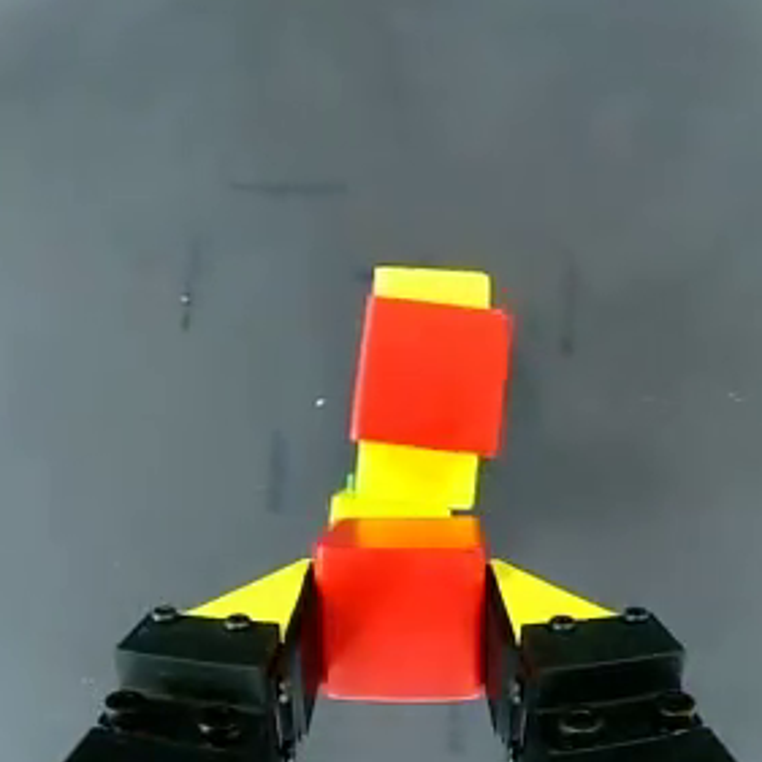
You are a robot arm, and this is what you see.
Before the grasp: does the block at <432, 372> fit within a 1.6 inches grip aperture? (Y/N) Y.
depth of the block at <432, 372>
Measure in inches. Approx. 4.5 inches.
